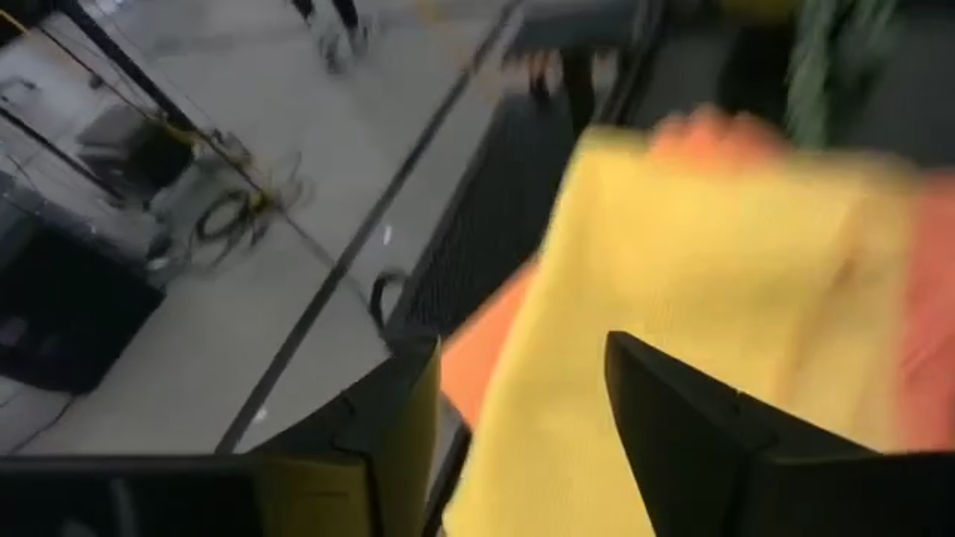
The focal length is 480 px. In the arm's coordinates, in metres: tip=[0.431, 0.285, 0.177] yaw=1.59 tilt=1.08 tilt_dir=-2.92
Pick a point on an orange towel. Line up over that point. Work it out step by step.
Orange towel: pixel (478, 358)
Going straight down, the gripper lands at: (603, 481)
Offset right in the image: about -0.048 m
Offset up in the image: about 0.058 m
Image right, in the arm's axes = (cos(yaw), sin(yaw)) = (cos(1.59), sin(1.59)) = (-0.019, 1.000)
Image up, in the arm's axes = (-sin(yaw), cos(yaw)) = (-1.000, -0.019)
Move = offset right * image right + offset up * image up = -0.048 * (-0.019, 1.000) + 0.058 * (-1.000, -0.019) = (-0.057, -0.049) m
Goal = tip + move = (0.431, 0.285) + (-0.057, -0.049) = (0.374, 0.236) m
Length of the move = sqrt((-0.057)^2 + (-0.049)^2) = 0.075 m
Lined up to begin with (within 0.02 m)? 0.075 >= 0.02, so no
